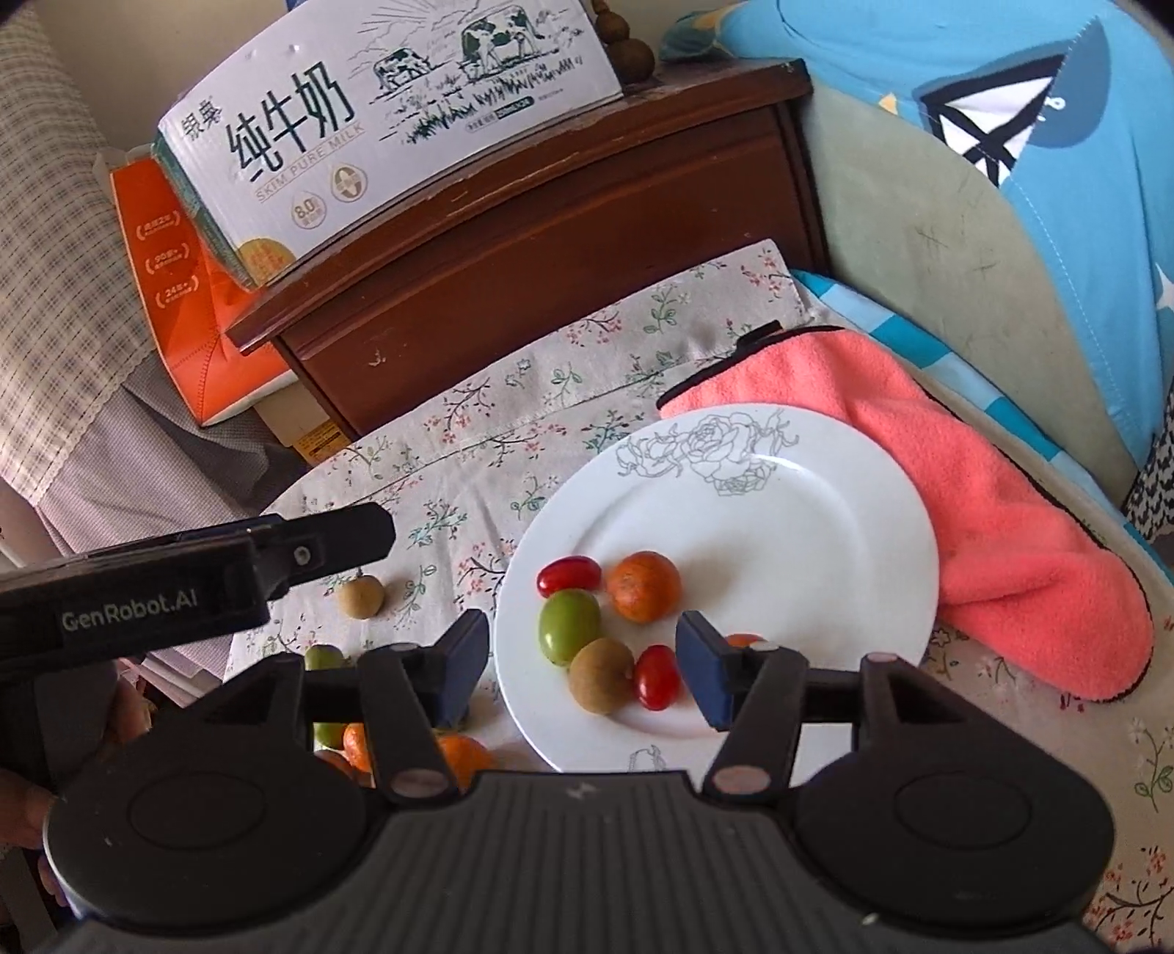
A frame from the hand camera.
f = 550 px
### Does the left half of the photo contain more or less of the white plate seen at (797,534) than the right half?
less

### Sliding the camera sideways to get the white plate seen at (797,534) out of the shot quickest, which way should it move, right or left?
left

